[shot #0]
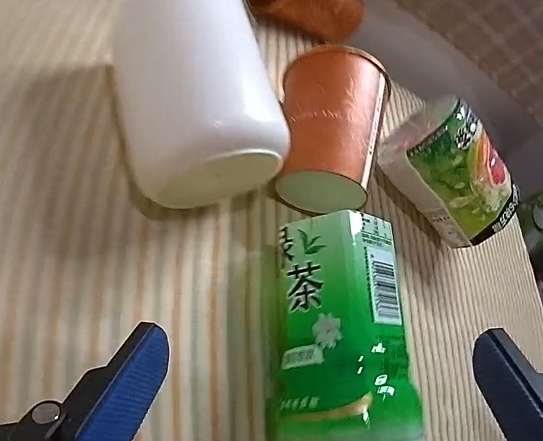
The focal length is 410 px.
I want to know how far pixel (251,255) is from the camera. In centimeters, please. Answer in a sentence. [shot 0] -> I'd estimate 21.6 cm.
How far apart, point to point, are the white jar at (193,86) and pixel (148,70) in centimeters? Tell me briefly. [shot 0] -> Looks like 2.4 cm.
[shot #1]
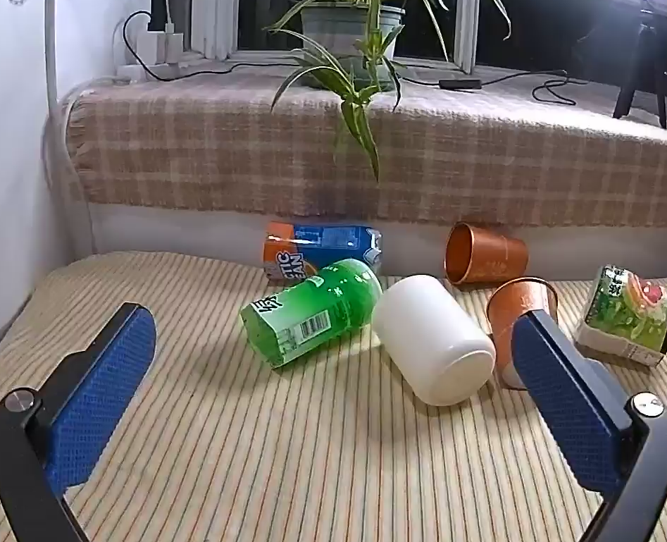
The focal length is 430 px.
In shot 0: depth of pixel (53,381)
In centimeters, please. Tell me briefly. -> About 13.7 cm.
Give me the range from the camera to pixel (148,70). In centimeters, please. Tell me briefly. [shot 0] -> Estimated at 15.7 cm.
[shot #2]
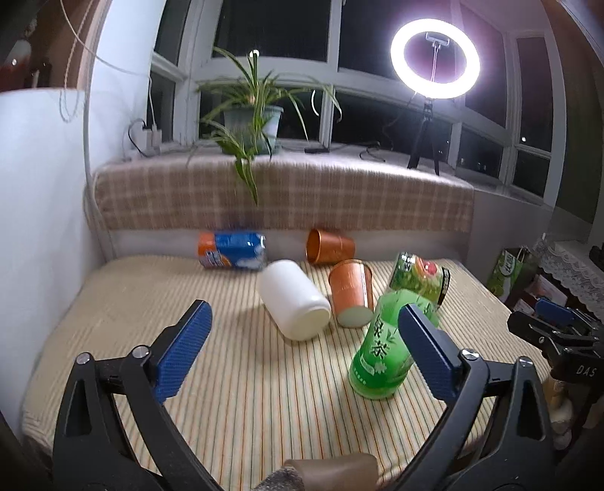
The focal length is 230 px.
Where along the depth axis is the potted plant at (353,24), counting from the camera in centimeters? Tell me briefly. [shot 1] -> 49.6 cm from the camera.
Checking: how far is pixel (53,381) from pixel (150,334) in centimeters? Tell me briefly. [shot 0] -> Just about 7.1 cm.
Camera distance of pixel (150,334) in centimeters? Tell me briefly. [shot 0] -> Around 10.7 cm.
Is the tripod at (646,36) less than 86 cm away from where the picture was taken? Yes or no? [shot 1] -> yes
